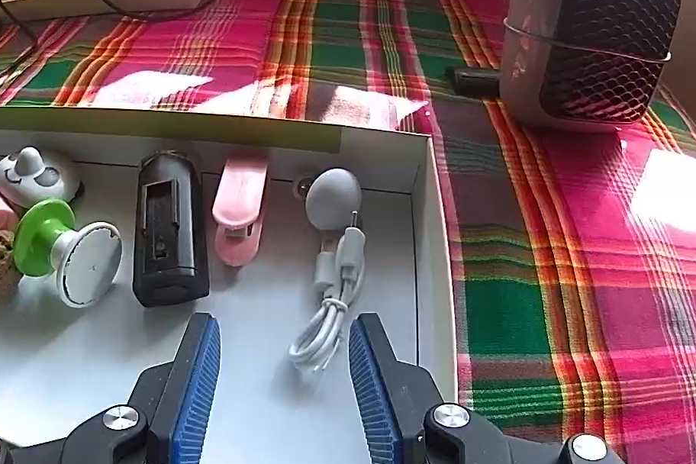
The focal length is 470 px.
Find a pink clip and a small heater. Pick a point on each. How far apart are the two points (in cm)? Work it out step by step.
Pink clip: pixel (243, 185), depth: about 18.2 cm
Small heater: pixel (594, 5), depth: about 18.5 cm
Offset in the image plane: about 20.1 cm
Depth offset = 18.5 - 18.2 = 0.3 cm
Total distance = sqrt(offset in the image plane^2 + depth offset^2) = sqrt(20.1^2 + 0.3^2) = 20.1 cm
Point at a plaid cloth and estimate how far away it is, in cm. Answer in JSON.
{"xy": [624, 326], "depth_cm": 16.2}
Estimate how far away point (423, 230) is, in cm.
18.2
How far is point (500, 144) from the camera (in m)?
0.242
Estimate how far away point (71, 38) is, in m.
0.330
